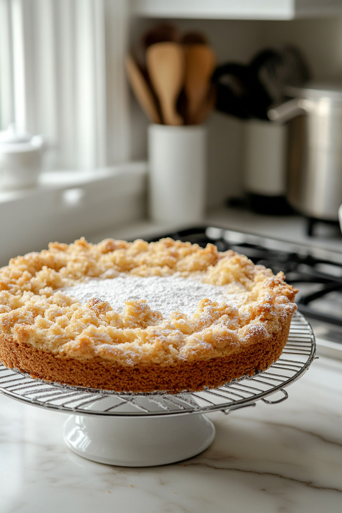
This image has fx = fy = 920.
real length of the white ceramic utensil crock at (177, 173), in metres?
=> 0.16 m
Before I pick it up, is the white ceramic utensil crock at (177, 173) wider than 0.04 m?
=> Yes
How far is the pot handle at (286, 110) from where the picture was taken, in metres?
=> 1.39 m
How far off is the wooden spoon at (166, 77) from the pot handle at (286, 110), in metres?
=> 0.19 m
